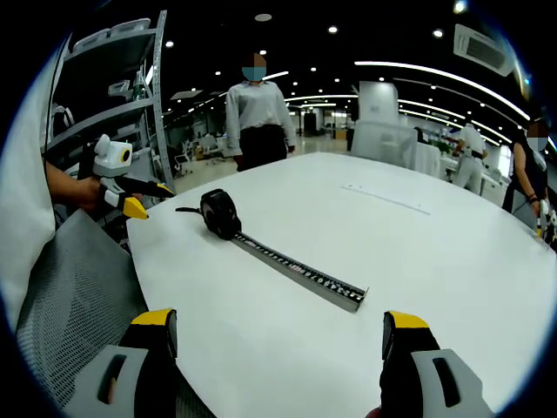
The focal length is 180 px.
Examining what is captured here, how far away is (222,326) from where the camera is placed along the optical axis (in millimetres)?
183

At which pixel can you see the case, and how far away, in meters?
(222, 213), 0.322 meters

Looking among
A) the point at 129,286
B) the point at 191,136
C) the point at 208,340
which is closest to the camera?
the point at 208,340

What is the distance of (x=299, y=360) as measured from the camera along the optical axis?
0.15 meters

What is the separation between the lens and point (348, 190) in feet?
1.65

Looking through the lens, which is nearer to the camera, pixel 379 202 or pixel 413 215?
pixel 413 215

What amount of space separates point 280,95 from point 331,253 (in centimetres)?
141.9

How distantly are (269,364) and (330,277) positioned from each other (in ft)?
0.44

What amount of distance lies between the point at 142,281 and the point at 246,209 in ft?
0.93

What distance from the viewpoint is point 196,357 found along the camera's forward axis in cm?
14.4

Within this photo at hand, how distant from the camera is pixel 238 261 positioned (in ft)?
0.93

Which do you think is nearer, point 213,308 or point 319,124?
point 213,308

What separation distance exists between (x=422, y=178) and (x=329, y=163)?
44.2 centimetres

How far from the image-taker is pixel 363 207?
0.41 metres

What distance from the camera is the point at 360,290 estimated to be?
0.20 metres

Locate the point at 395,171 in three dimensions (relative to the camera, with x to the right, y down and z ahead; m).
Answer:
(0.511, -0.216, 0.687)

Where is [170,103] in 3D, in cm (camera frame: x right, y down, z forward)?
(-341.0, -362.4, 407.6)

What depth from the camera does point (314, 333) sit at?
0.17m
